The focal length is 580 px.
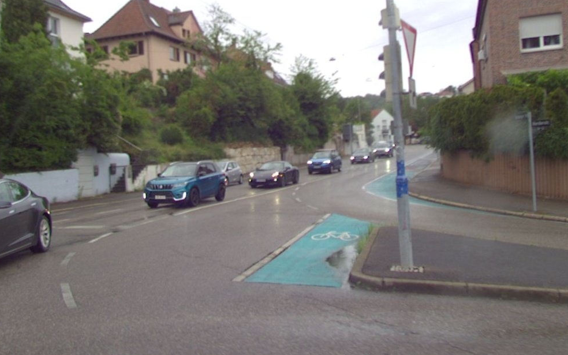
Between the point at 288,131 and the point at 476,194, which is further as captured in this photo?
the point at 288,131

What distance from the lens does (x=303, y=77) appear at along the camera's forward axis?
2793 inches

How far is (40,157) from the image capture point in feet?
79.7

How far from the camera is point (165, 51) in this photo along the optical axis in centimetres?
5509

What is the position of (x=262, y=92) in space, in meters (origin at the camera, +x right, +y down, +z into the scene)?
(-1.99, -7.50, 51.62)

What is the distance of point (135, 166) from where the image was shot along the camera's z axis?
34.5m

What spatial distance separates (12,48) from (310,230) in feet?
69.3

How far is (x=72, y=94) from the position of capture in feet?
83.8

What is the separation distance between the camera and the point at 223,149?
46.5 meters

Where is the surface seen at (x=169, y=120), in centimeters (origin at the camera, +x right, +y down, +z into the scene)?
(-863, -418, 4295)

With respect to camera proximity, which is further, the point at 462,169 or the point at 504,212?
the point at 462,169

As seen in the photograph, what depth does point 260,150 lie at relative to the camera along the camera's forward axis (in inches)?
2069

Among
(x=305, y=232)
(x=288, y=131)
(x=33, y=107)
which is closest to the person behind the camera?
(x=305, y=232)

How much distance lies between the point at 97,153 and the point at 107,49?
2762cm

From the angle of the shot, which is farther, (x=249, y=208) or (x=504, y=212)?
(x=249, y=208)

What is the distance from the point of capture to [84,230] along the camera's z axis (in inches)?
672

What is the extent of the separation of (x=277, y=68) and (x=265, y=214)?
3541 cm

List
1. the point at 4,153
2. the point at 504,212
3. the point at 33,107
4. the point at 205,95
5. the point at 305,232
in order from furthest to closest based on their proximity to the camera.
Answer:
the point at 205,95
the point at 33,107
the point at 4,153
the point at 504,212
the point at 305,232

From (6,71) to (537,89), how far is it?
21740 mm

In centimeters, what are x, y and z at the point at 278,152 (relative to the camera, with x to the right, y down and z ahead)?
(-61, -250, 5956)

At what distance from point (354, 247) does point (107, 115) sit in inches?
800

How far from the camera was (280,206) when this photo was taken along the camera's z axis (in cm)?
2356

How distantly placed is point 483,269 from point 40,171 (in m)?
20.3
